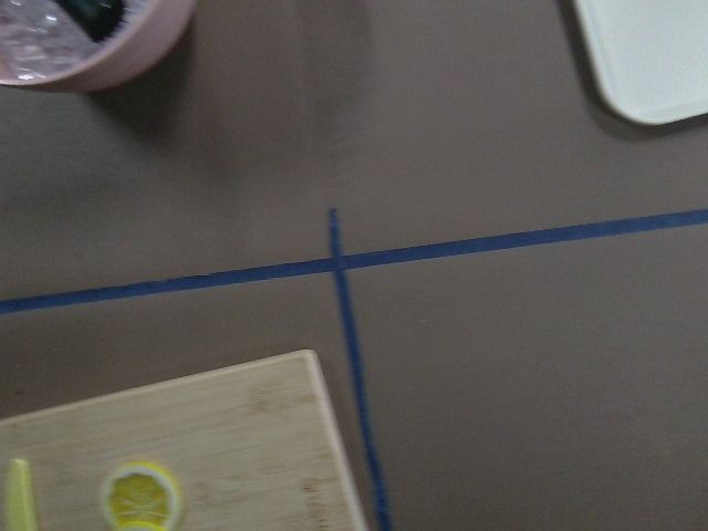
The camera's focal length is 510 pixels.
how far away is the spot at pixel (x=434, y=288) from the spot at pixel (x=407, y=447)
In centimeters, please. 11.6 centimeters
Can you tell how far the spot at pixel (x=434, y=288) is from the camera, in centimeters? 36.8 centimeters
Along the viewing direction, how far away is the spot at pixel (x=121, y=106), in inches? 15.2 inches
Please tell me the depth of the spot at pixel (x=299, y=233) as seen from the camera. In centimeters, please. 37.6 centimeters
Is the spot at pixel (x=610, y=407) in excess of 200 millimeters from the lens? yep
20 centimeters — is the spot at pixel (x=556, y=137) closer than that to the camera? nope
